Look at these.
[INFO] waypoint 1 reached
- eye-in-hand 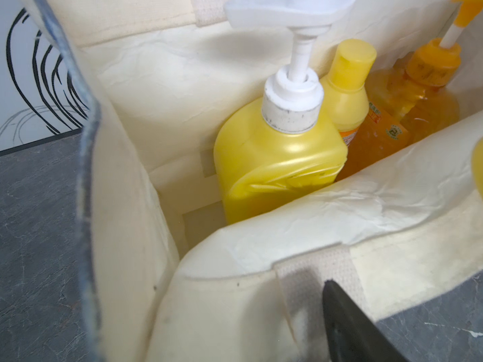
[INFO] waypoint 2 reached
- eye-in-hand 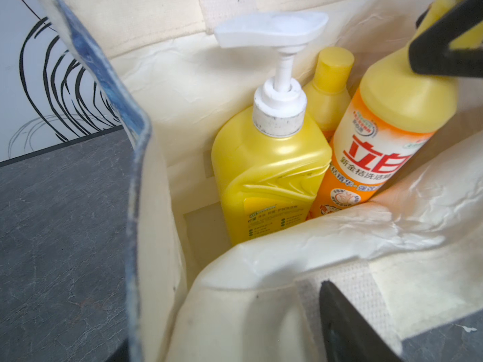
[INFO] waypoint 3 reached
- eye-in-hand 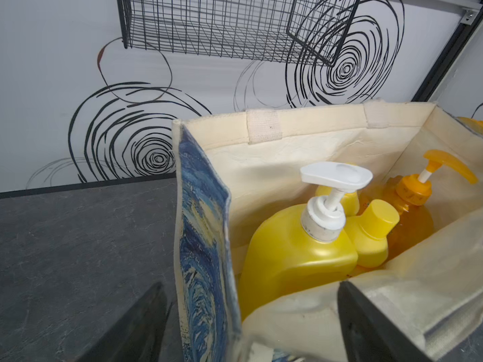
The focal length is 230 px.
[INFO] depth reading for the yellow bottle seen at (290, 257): 19.9 cm
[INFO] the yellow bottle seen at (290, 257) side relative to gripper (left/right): right
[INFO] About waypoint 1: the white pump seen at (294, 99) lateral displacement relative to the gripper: right: 2.3 cm
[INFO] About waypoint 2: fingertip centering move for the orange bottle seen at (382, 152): right: 8.4 cm; up: 2.7 cm
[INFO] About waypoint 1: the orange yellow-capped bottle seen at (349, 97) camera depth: 17.8 cm
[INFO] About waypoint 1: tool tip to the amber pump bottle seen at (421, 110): 22.7 cm
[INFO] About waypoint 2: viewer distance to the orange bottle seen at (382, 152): 14.6 cm
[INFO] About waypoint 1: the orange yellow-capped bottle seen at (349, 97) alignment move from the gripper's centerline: right: 7.6 cm; up: 5.0 cm
